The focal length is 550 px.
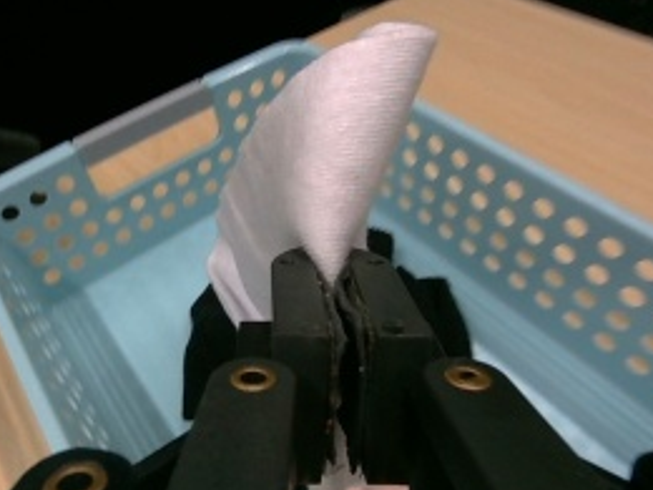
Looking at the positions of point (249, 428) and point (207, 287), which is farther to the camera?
point (207, 287)

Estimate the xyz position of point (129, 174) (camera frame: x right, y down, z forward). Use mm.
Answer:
(-142, -51, 384)

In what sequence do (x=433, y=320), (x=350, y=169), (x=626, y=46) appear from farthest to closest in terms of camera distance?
1. (x=626, y=46)
2. (x=433, y=320)
3. (x=350, y=169)

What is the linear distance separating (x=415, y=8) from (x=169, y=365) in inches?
15.92

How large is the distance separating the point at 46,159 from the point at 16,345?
112mm

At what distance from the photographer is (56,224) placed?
274 millimetres

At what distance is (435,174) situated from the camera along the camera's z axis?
11.04 inches

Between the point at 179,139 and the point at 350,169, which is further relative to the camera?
the point at 179,139

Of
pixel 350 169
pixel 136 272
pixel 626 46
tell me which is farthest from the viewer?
pixel 626 46

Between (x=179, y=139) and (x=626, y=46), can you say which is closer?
(x=179, y=139)

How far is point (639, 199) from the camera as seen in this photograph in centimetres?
33.2

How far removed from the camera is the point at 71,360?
0.862 ft

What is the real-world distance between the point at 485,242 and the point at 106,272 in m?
0.209

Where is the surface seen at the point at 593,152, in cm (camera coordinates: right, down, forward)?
(16.9, -5.9, 36.3)

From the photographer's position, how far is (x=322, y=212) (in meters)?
0.106

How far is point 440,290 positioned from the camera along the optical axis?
26.9cm

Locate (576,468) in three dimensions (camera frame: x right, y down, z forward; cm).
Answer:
(2.5, 2.3, 5.7)

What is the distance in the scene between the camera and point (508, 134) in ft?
1.248

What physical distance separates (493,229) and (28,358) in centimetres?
20.5

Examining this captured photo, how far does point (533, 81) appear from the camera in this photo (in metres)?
0.421

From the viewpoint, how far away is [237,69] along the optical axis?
1.006 feet

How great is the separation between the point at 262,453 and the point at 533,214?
0.687 feet

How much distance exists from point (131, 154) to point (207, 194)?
0.109 m
